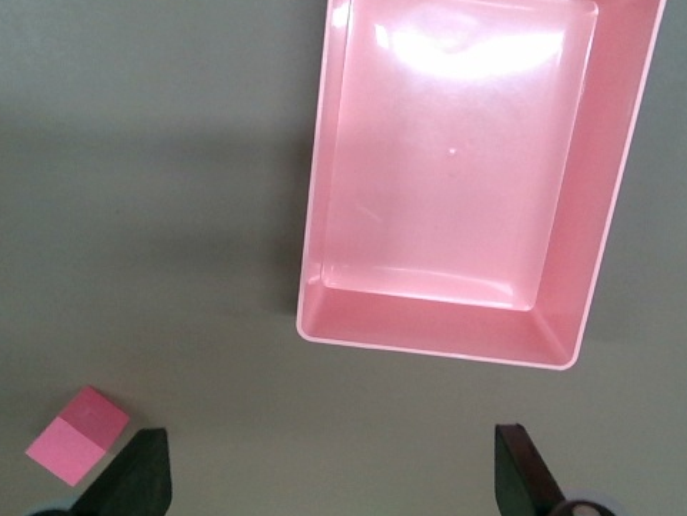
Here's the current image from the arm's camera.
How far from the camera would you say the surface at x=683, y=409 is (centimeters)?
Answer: 58.2 centimeters.
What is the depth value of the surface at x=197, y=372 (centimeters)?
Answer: 60.4 centimeters.
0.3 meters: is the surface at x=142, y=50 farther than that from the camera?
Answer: Yes.
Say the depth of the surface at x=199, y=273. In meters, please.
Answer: 0.567 meters.
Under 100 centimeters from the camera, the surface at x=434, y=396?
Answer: Yes.
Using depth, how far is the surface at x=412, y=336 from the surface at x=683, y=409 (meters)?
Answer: 0.333 meters.
